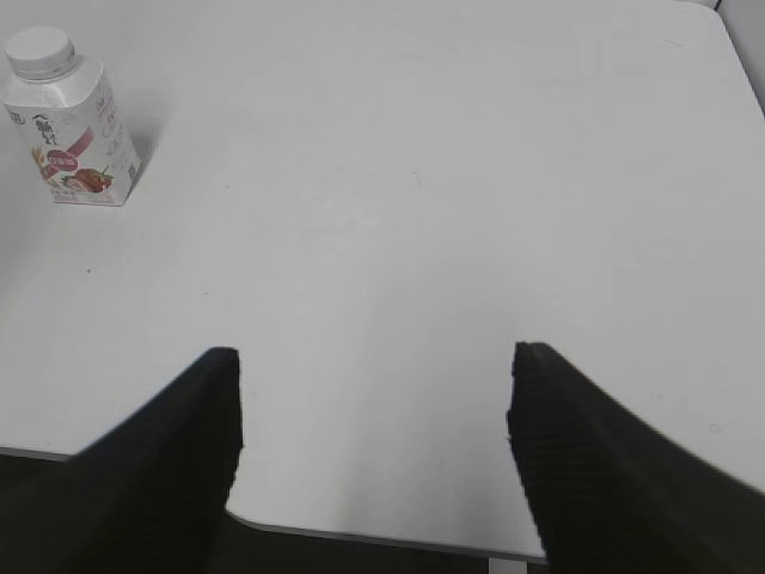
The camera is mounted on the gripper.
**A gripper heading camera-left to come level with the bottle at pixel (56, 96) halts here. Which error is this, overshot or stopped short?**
stopped short

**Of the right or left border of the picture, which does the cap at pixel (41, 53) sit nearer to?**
left

